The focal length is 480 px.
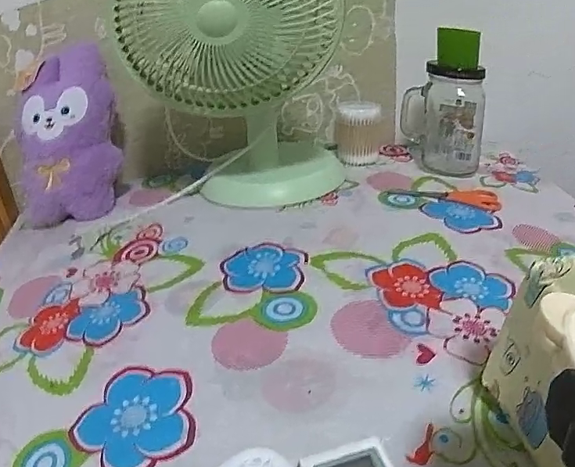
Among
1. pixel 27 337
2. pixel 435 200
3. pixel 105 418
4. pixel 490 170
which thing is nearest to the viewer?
pixel 105 418

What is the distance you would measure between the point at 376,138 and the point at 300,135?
0.113 m

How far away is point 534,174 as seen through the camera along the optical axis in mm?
593

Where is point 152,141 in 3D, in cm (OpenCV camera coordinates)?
(-18.1, -13.3, 63.5)

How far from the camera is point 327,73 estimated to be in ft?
2.094

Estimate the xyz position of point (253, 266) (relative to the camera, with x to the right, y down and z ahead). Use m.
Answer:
(-0.030, 0.028, 0.416)

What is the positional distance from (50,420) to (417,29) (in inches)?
25.05

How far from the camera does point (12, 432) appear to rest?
26.8 centimetres

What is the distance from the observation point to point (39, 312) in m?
0.390

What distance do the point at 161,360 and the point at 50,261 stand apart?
0.758 ft

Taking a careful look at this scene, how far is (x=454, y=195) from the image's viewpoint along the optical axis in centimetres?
52.4

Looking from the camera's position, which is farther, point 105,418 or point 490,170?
point 490,170

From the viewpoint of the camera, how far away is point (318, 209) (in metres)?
0.506

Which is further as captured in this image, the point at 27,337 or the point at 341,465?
the point at 27,337

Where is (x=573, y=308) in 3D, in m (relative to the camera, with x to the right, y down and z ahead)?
(0.084, 0.018, 0.124)

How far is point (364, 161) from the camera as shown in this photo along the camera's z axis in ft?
2.039

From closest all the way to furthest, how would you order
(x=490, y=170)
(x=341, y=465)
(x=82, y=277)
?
(x=341, y=465) → (x=82, y=277) → (x=490, y=170)

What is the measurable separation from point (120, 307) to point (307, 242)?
176 millimetres

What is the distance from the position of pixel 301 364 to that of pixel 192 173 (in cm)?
39.6

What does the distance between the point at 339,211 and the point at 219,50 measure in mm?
204

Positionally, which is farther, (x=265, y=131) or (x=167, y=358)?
(x=265, y=131)

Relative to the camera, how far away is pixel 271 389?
0.938ft

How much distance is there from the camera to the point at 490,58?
655 mm
